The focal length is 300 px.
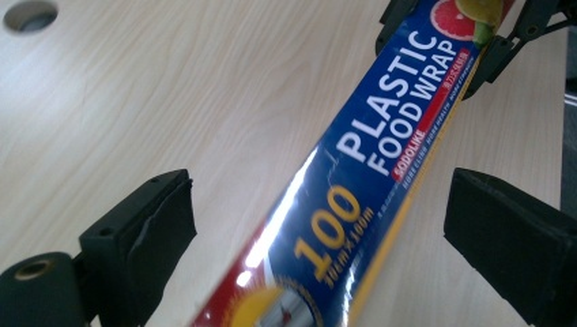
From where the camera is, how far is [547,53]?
0.980 ft

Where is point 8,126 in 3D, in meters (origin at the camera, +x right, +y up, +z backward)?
(-0.231, 0.031, -0.242)

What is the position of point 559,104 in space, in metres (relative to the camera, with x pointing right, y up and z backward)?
(0.255, 0.056, -0.276)

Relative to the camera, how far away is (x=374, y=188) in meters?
0.12

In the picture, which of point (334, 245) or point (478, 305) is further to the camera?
point (478, 305)

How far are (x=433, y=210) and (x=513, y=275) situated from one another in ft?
0.57

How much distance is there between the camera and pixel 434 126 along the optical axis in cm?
13.8

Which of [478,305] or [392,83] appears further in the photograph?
[478,305]

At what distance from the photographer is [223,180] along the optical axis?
0.23m

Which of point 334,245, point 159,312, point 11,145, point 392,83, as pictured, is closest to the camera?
point 334,245

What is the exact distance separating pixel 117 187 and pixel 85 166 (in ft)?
0.11

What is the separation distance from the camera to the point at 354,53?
28.8 centimetres

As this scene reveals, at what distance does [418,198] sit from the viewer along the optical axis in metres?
0.23

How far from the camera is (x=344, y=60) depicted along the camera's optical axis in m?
0.28

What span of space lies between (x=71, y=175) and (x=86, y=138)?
0.03 metres

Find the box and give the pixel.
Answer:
(368, 169)

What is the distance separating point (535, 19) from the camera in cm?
14.5

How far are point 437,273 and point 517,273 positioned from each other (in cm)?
16.5
